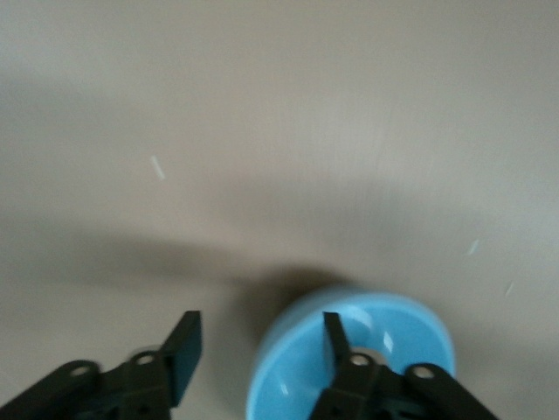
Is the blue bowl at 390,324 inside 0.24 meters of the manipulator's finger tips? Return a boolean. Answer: true
